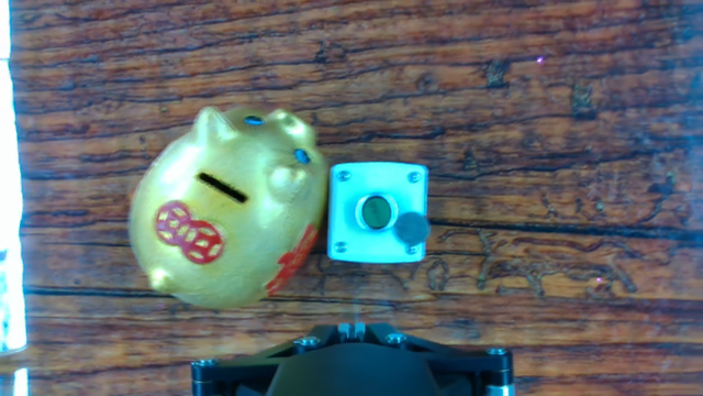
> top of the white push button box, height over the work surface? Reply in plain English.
Its top is 0.087 m up.
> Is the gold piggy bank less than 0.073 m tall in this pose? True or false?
False.
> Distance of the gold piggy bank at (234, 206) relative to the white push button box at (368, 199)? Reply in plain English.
0.094 m or so.
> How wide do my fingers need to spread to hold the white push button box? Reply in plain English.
0.071 m
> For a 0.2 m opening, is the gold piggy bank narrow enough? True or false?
True.
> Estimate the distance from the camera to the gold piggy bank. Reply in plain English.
0.327 m or so.
